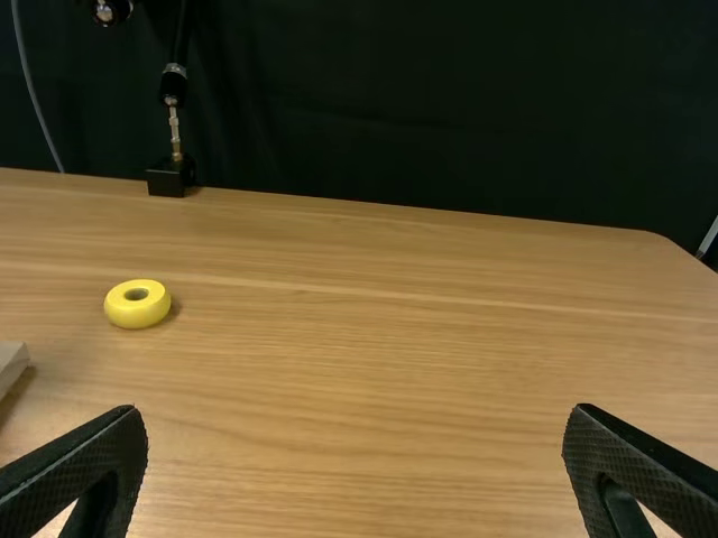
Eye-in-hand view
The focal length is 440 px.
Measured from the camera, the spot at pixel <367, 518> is 233 millimeters away.
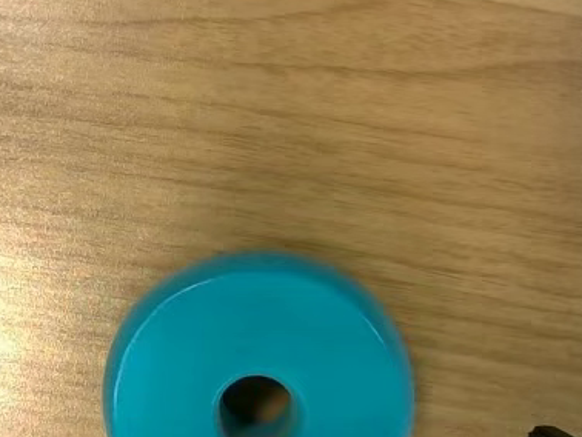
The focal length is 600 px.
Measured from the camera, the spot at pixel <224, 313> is 112 millimeters away.
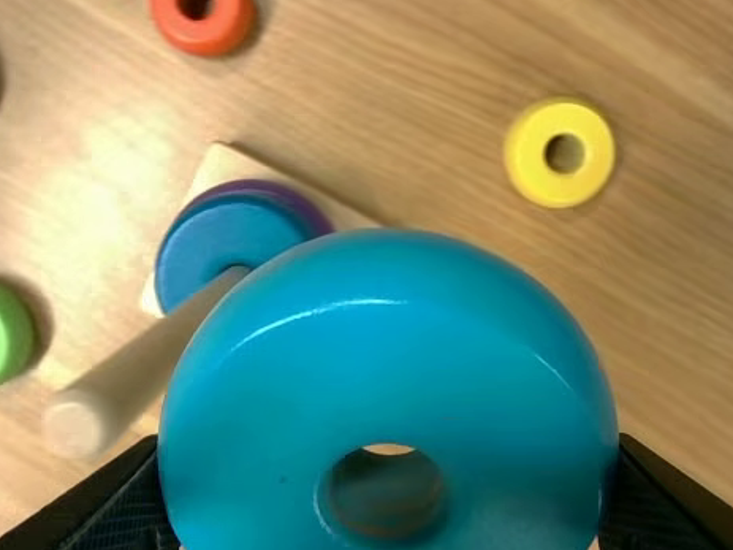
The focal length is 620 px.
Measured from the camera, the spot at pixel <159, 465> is 88 millimeters away.
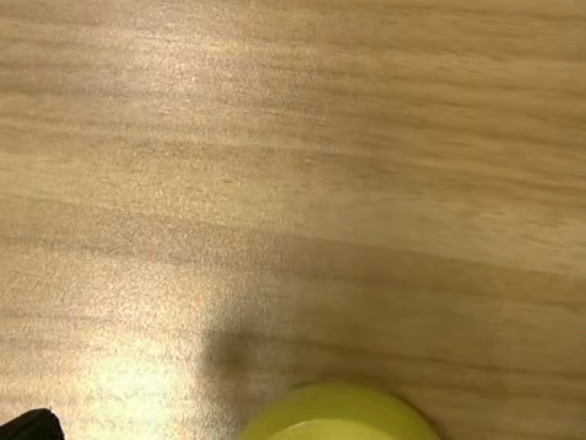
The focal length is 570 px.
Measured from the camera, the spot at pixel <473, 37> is 120 millimeters away.
